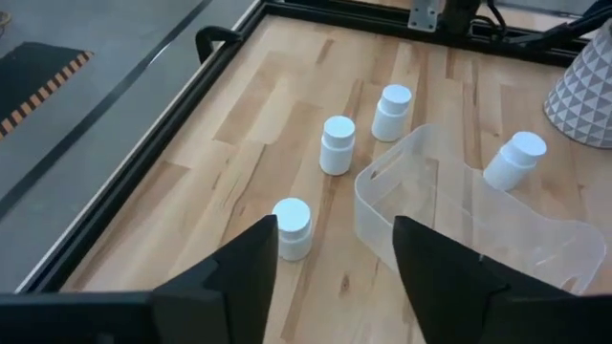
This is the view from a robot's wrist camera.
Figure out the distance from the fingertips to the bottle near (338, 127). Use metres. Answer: 0.27
